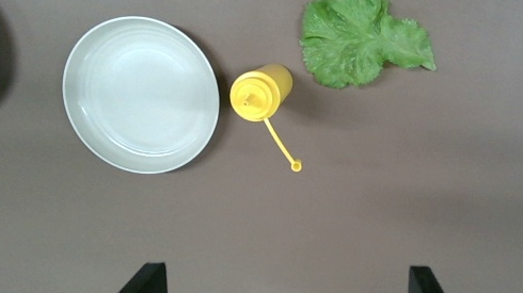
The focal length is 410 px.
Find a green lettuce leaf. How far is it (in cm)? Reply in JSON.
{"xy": [350, 33], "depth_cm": 49.6}
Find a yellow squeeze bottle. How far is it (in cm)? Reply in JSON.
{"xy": [259, 91], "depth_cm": 37.7}
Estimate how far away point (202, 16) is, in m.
0.51
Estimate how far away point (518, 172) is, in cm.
53.9
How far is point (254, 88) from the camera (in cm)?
37.7
